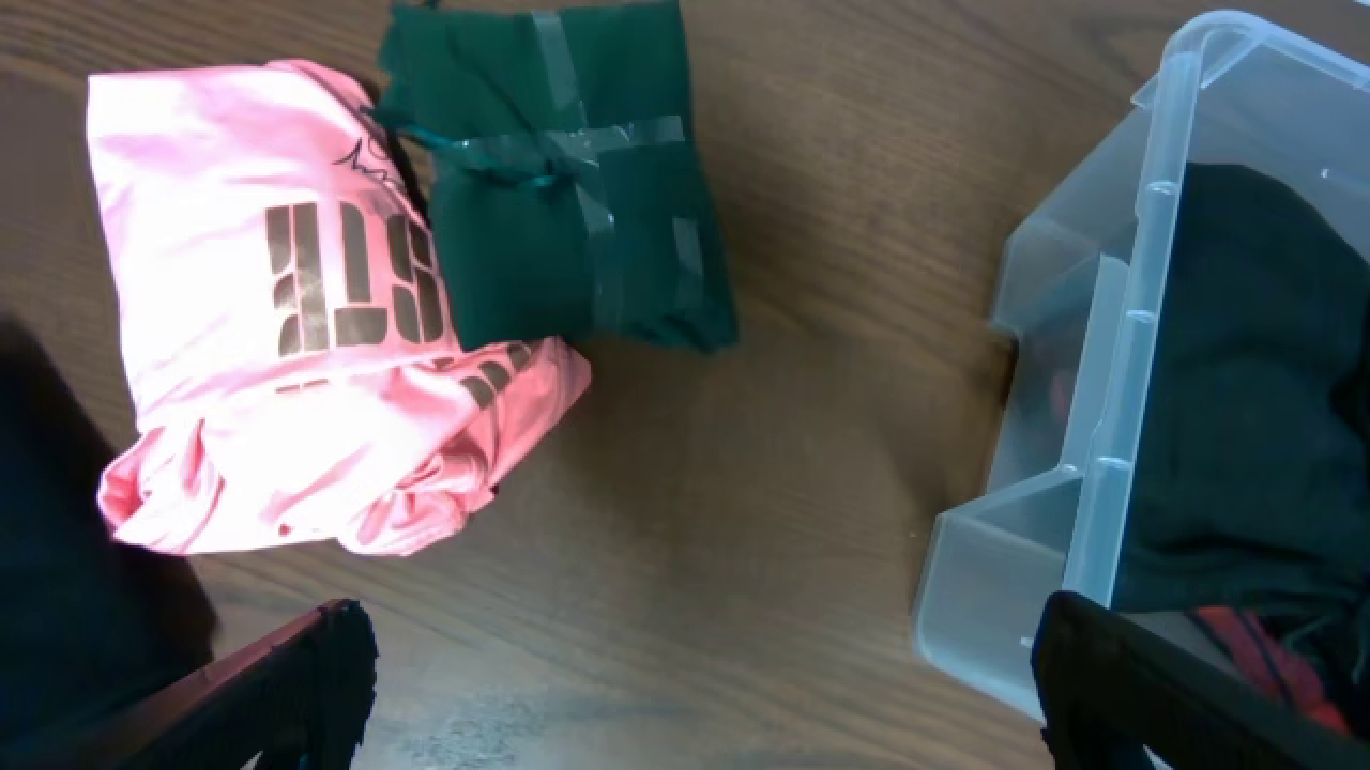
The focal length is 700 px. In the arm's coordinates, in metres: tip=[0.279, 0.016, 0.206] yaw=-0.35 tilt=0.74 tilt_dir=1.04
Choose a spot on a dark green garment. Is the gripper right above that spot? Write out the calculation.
Dark green garment: at (1249, 514)
Going straight down, the gripper lands at: (603, 593)
Error right in the picture ≈ 0.241 m
Error up in the picture ≈ 0.033 m
Picture right, in the arm's axes = (cos(yaw), sin(yaw)) = (cos(-0.35), sin(-0.35)) = (0.939, -0.343)
Picture up, in the arm's axes = (-sin(yaw), cos(yaw)) = (0.343, 0.939)
Move = error right × picture right + error up × picture up = 0.241 × (0.939, -0.343) + 0.033 × (0.343, 0.939) = (0.238, -0.052) m
Goal = tip + move = (0.279, 0.016) + (0.238, -0.052) = (0.517, -0.036) m
Distance to move = √(0.238² + (-0.052)²) = 0.244 m
Lined up (within 0.02 m)? 0.244 ≥ 0.02, so no
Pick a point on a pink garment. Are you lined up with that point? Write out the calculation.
Pink garment: at (330, 428)
Going straight down, the gripper lands at: (603, 593)
Error right in the picture ≈ -0.107 m
Error up in the picture ≈ 0.060 m
Picture right, in the arm's axes = (cos(yaw), sin(yaw)) = (cos(-0.35), sin(-0.35)) = (0.939, -0.343)
Picture up, in the arm's axes = (-sin(yaw), cos(yaw)) = (0.343, 0.939)
Move = error right × picture right + error up × picture up = -0.107 × (0.939, -0.343) + 0.060 × (0.343, 0.939) = (-0.080, 0.093) m
Goal = tip + move = (0.279, 0.016) + (-0.080, 0.093) = (0.199, 0.109) m
Distance to move = √((-0.080)² + 0.093²) = 0.123 m
Lined up (within 0.02 m)? 0.123 ≥ 0.02, so no
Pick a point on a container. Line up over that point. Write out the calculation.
Container: at (1253, 99)
Going straight down, the gripper lands at: (603, 593)
Error right in the picture ≈ 0.240 m
Error up in the picture ≈ 0.192 m
Picture right, in the arm's axes = (cos(yaw), sin(yaw)) = (cos(-0.35), sin(-0.35)) = (0.939, -0.343)
Picture up, in the arm's axes = (-sin(yaw), cos(yaw)) = (0.343, 0.939)
Move = error right × picture right + error up × picture up = 0.240 × (0.939, -0.343) + 0.192 × (0.343, 0.939) = (0.291, 0.098) m
Goal = tip + move = (0.279, 0.016) + (0.291, 0.098) = (0.570, 0.114) m
Distance to move = √(0.291² + 0.098²) = 0.307 m
Lined up to begin with (within 0.02 m)? 0.307 ≥ 0.02, so no
